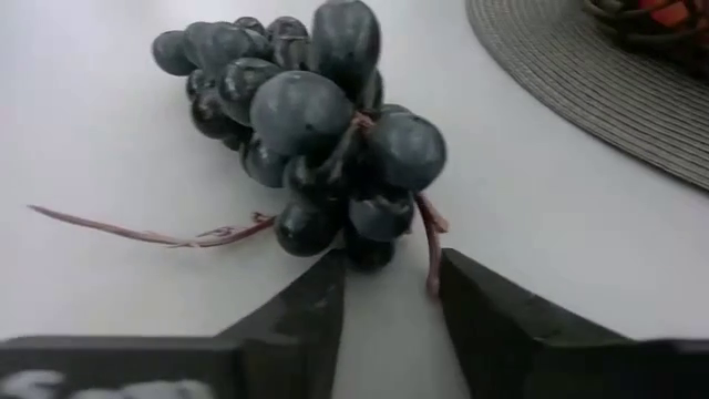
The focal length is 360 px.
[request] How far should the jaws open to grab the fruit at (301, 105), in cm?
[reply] roughly 2.2 cm
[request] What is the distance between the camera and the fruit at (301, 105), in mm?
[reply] roughly 80 mm
